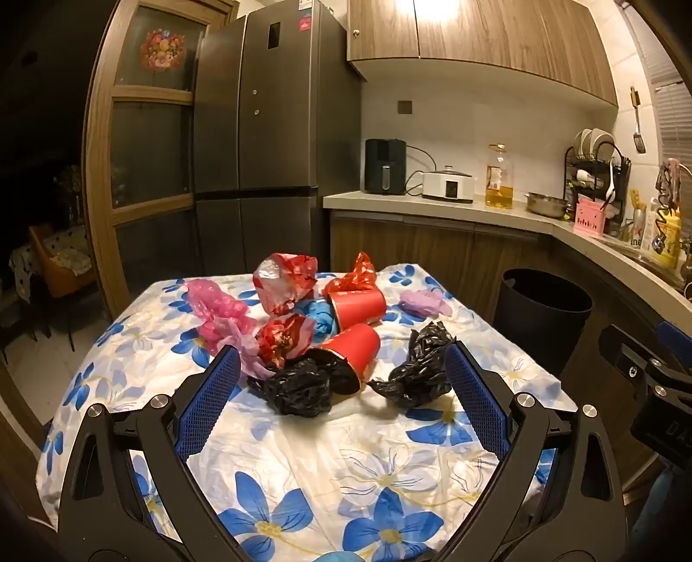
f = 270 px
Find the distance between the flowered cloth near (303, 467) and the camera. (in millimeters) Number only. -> 201
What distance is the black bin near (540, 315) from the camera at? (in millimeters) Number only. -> 358
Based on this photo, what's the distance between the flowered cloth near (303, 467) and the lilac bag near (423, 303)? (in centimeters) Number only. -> 36.0
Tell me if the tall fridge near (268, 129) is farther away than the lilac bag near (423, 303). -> yes
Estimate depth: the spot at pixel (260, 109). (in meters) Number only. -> 0.914
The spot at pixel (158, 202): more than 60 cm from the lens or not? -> yes
